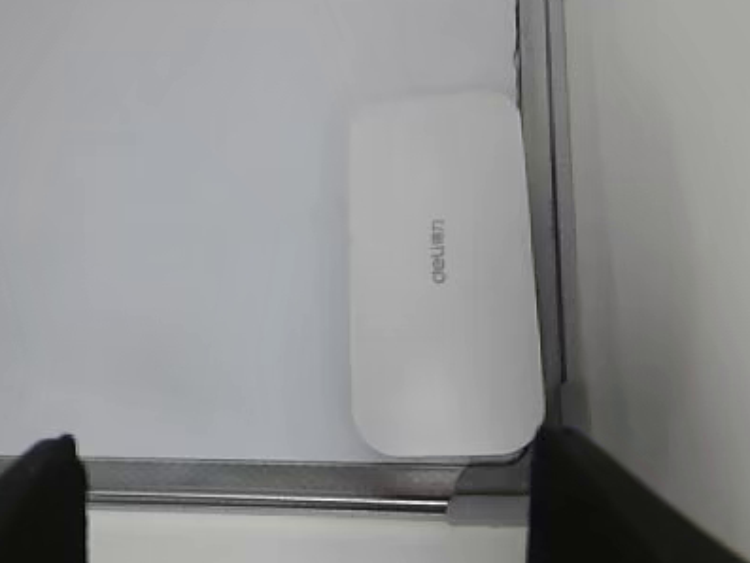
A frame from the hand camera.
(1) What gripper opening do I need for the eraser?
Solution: 63 millimetres
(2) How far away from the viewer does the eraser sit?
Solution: 317 millimetres
